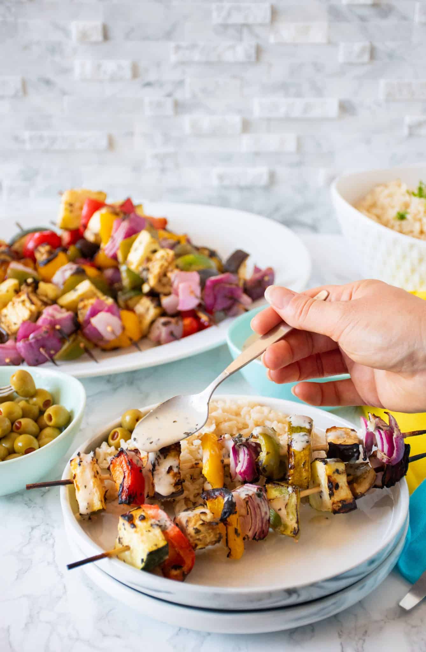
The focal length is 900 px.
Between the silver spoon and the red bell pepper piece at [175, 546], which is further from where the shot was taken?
The silver spoon sits farther back.
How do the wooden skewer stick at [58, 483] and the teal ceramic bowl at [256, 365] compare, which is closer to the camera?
The wooden skewer stick is nearer.
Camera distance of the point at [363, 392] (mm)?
It's roughly 756 millimeters from the lens.
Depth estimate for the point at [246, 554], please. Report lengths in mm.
It's 597 millimeters away.
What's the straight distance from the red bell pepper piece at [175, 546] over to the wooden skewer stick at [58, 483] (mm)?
Roughly 100 millimeters.
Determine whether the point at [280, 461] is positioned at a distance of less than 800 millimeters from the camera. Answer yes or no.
yes
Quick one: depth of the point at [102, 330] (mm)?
Roughly 874 millimeters.
